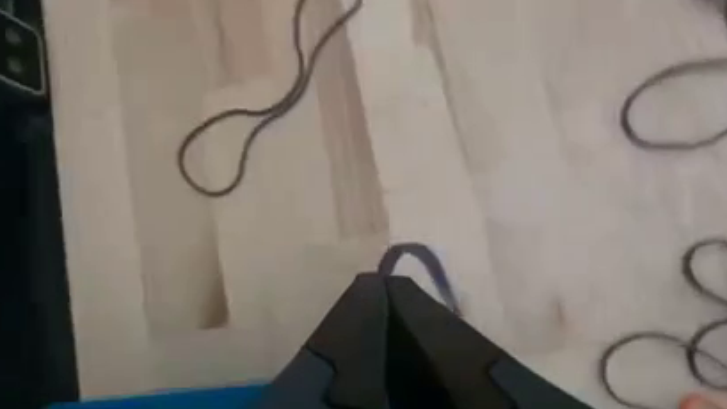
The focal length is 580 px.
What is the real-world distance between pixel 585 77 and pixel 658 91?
0.04m

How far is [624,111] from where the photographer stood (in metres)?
0.30

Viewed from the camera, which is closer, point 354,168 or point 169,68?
point 354,168

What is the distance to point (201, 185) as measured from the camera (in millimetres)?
317

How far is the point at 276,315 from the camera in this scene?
301 mm

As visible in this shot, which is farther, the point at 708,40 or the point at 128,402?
the point at 708,40

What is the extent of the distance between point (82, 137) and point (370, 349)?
1.020 feet

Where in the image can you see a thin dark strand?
(413, 265)

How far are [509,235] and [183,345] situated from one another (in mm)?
180

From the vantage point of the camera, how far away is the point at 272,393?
0.06 metres

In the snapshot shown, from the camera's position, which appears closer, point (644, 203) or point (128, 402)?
point (128, 402)

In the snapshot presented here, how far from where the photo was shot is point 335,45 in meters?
0.32

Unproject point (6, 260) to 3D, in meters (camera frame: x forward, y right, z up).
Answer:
(0.324, -0.208, -0.033)

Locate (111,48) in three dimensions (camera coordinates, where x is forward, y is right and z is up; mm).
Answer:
(338, -152, 93)

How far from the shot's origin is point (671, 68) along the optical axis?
0.30m

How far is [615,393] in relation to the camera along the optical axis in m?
0.28

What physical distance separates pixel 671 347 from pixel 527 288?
70 millimetres

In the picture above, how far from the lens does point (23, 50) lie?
1.050 feet
